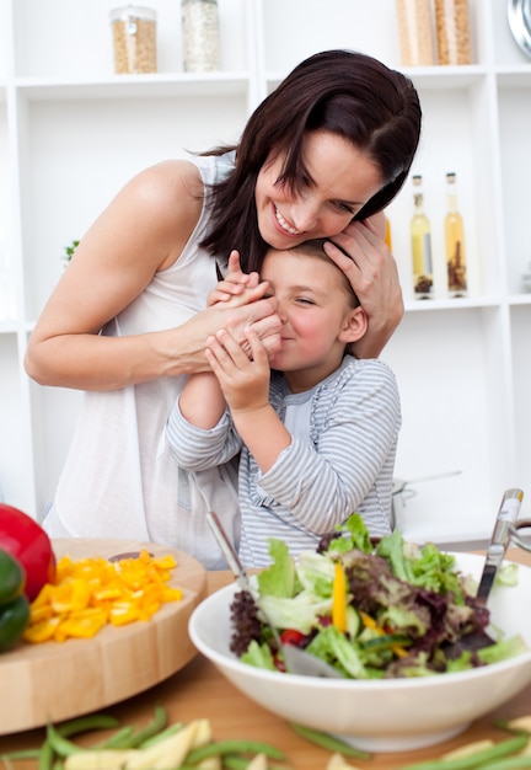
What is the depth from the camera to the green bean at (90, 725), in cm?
72.8
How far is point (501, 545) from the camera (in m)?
0.849
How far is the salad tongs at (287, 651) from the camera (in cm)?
68.4
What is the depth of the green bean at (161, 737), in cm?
66.8
